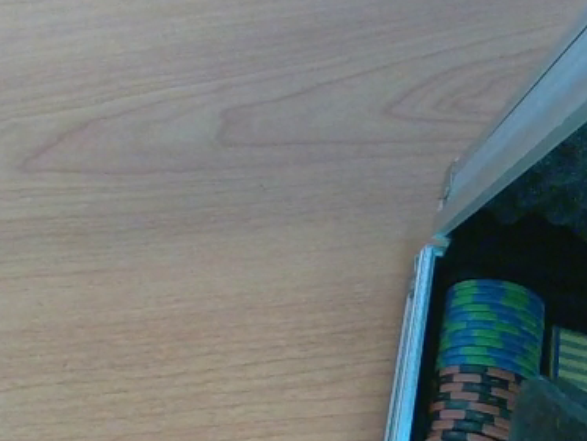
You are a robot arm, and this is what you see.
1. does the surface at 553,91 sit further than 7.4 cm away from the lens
Yes
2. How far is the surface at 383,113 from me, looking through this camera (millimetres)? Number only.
335
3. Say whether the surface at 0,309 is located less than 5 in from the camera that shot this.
No
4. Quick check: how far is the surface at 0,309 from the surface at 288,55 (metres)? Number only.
0.204
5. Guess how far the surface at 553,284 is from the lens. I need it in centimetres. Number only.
26.1
